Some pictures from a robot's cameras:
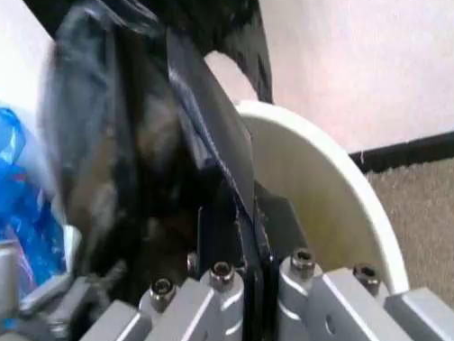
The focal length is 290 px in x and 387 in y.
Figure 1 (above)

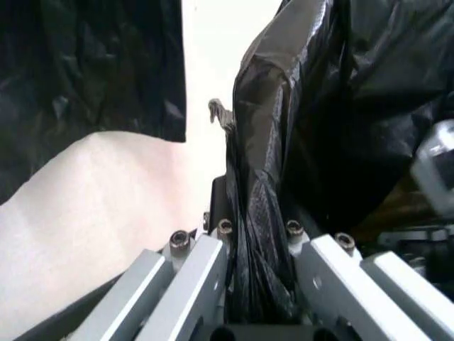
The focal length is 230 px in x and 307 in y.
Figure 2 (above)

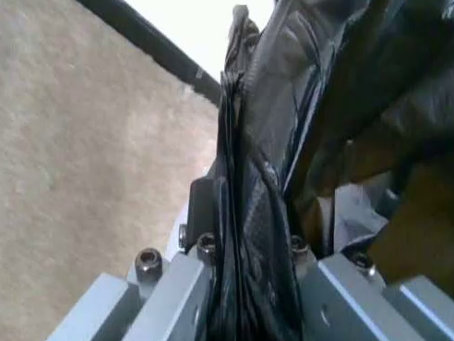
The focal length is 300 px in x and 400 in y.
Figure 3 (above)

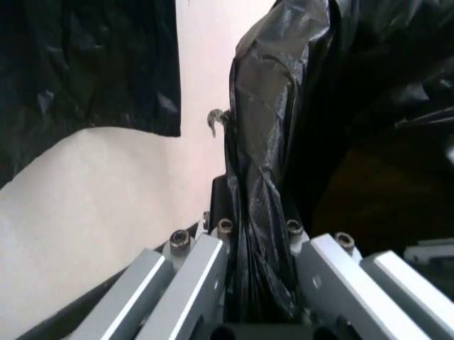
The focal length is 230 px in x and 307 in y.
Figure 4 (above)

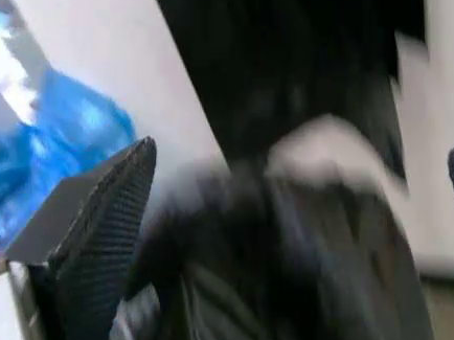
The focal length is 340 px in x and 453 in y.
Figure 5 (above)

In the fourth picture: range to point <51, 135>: 0.318 meters
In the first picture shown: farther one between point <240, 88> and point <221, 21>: point <240, 88>
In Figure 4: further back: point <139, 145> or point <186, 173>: point <186, 173>
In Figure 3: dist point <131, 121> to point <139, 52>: 0.100 meters
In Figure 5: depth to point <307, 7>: 0.370 meters
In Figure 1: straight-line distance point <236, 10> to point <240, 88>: 0.133 meters
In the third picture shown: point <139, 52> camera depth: 0.524 meters
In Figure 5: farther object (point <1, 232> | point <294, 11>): point <1, 232>
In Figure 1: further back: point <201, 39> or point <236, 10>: point <201, 39>
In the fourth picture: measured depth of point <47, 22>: 0.286 meters
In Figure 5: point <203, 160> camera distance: 0.702 meters
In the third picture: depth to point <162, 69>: 0.563 meters
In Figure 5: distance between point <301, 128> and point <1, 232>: 0.576 meters
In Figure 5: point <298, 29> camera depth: 0.394 meters
